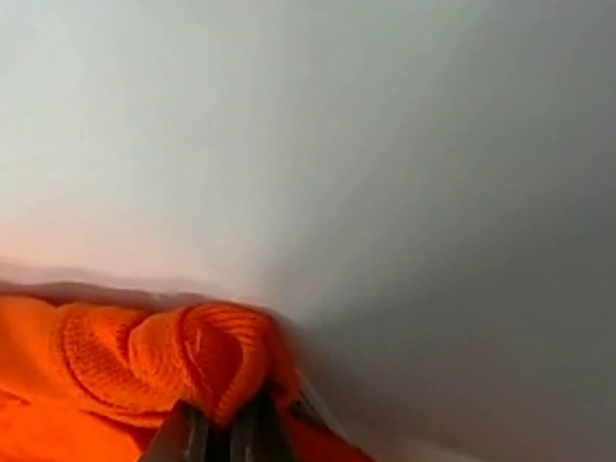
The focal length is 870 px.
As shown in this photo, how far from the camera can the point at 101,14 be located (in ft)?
0.296

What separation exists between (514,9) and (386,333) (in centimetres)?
5.6

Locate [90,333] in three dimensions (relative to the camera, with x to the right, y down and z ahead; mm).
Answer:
(-44, 21, 172)

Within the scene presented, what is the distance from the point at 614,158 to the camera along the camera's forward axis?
68mm

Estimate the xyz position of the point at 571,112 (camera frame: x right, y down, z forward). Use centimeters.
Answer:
(2.0, -0.9, 6.7)

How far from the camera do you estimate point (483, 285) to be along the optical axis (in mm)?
90

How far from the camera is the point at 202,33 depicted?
84 millimetres

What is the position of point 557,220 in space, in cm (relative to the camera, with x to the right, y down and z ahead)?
(2.2, -0.1, 7.6)

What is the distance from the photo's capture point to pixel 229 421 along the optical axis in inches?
4.94

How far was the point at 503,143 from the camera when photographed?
0.239 feet

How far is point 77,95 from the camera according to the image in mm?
106

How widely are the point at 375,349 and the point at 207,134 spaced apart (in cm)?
3.8

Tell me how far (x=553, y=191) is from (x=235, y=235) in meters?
0.048

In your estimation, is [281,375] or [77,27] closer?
[77,27]

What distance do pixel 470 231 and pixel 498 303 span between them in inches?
0.44

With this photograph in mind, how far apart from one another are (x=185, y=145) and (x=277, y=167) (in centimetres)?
1.4

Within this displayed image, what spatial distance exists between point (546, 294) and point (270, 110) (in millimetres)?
33

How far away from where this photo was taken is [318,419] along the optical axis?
0.152 m

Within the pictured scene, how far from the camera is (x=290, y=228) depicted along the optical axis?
0.103 m
